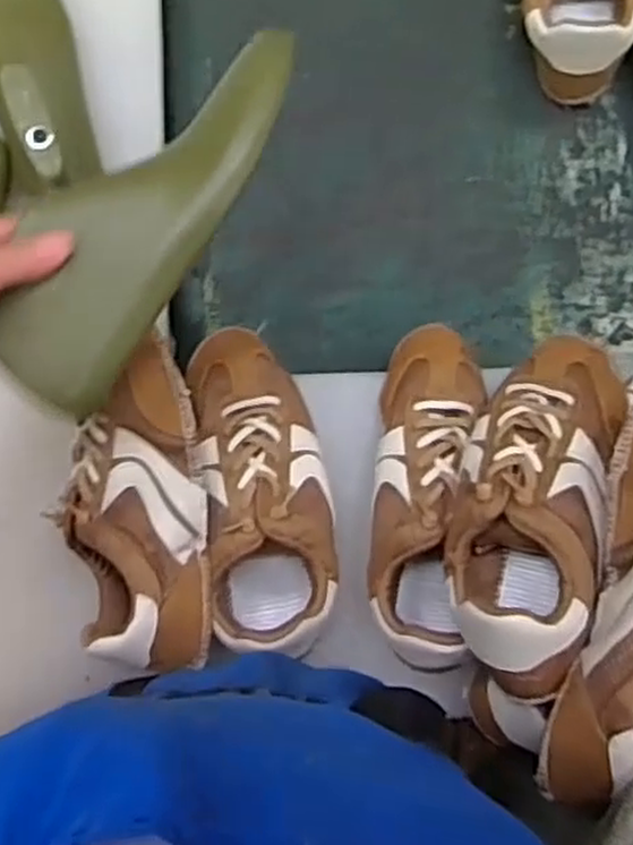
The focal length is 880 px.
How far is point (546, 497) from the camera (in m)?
0.502
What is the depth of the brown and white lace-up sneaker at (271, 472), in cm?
59.6
